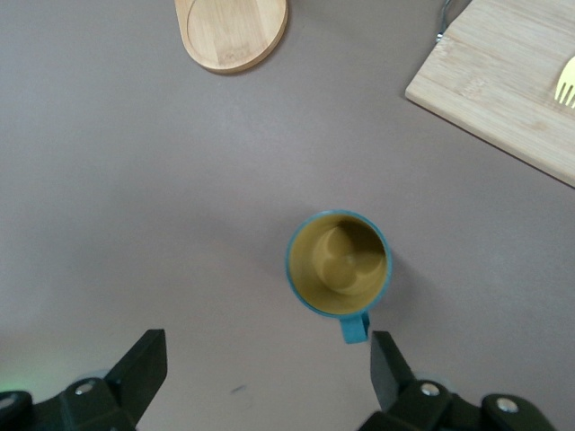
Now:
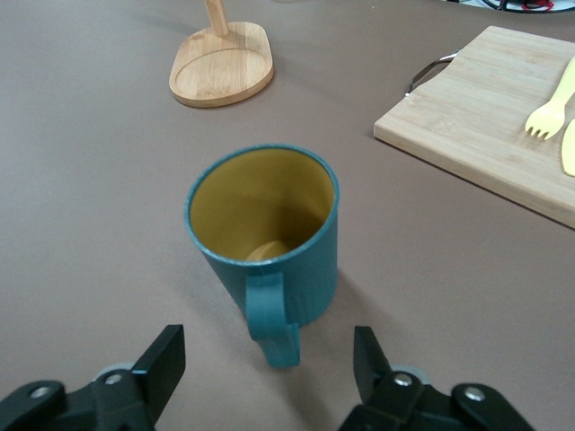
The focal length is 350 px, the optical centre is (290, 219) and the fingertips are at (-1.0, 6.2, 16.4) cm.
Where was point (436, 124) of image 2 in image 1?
[467, 85]
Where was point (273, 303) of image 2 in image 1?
[359, 333]
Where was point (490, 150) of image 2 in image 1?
[519, 117]
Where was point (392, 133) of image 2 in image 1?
[423, 101]
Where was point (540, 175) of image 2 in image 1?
[559, 145]
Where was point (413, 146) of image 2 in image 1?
[445, 115]
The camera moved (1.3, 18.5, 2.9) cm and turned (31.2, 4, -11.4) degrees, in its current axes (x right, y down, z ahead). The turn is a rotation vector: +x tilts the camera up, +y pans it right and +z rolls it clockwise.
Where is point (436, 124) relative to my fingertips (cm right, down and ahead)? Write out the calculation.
In image 1: (467, 85)
Lens distortion: small
Without the rotation = (467, 85) rotated by (-31.2, -4, 11.4) degrees = (436, 315)
Disparity in y = 315 - 124 = 191 px
Pixels from centre = 315 - 219 = 96 px
Depth = (focal length * move down - pixels from centre * move ahead) / disparity = (350 * 18.5 - 96 * 2.9) / 191 = (6475 - 278.4) / 191 = 6196.6 / 191 = 32.4 cm
Right of the camera: about 13.7 cm
Down from the camera: about -8.9 cm
From the fingertips = (right, down, depth) - fingertips = (13.7, -8.9, 32.4) - (-1.0, 6.2, 16.4) = (14.7, -15.1, 16.0) cm
Would the fingertips close on that exact spot? no
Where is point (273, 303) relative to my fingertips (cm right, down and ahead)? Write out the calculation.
In image 1: (359, 333)
Lens distortion: small
Without the rotation = (359, 333) rotated by (-31.2, -4, 11.4) degrees = (300, 637)
Disparity in y = 637 - 303 = 334 px
Pixels from centre = 637 - 219 = 418 px
Depth = (focal length * move down - pixels from centre * move ahead) / disparity = (350 * 18.5 - 418 * 2.9) / 334 = (6475 - 1212.2) / 334 = 5262.8 / 334 = 15.8 cm
Right of the camera = (x - centre x) * depth / focal length = (273 - 290) * 15.8 / 350 = -0.8 cm
Down from the camera = (y - centre y) * depth / focal length = (303 - 219) * 15.8 / 350 = 3.8 cm
From the fingertips = (right, down, depth) - fingertips = (-0.8, 3.8, 15.8) - (-1.0, 6.2, 16.4) = (0.2, -2.4, -0.6) cm
Would the fingertips close on that exact spot? no
